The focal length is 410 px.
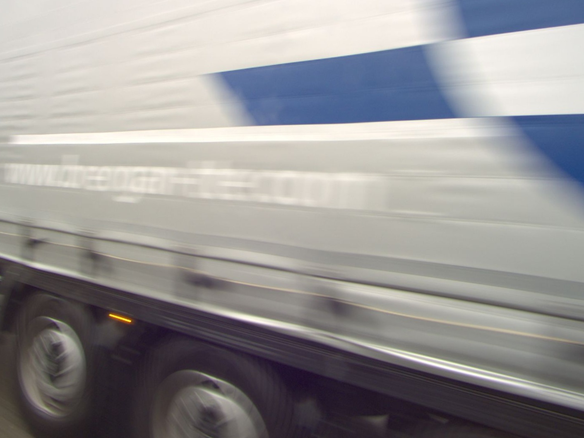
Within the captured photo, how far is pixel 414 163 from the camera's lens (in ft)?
4.98

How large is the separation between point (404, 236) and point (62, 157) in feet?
7.13

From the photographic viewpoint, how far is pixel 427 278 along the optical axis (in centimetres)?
142

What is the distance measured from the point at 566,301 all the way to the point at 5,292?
7.93 m

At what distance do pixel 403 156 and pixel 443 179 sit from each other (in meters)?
0.24

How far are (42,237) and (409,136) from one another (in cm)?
217

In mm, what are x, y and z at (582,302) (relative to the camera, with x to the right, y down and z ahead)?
(791, 222, 1193)

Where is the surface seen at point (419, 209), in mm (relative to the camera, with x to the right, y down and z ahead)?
(440, -30, 1479)

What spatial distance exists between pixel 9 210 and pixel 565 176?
3085 mm

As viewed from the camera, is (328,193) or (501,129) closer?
(501,129)

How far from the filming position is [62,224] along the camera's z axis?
2319 millimetres

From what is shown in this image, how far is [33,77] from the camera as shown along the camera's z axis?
270 centimetres

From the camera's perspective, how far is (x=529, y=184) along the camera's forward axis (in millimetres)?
1285

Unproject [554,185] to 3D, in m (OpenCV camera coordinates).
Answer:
(0.74, -0.09, 1.24)

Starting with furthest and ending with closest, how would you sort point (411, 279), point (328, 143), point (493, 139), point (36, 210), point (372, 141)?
point (36, 210) > point (328, 143) > point (372, 141) > point (411, 279) > point (493, 139)

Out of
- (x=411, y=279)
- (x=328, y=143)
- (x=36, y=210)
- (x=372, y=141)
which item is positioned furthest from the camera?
(x=36, y=210)

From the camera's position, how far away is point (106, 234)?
215 centimetres

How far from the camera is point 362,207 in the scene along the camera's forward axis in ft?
5.32

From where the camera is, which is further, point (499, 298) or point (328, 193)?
point (328, 193)

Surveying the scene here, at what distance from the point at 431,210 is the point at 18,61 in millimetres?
2847

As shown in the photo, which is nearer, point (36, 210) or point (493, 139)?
point (493, 139)

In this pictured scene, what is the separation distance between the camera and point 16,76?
2.71 meters

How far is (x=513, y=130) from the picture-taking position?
1.35 m
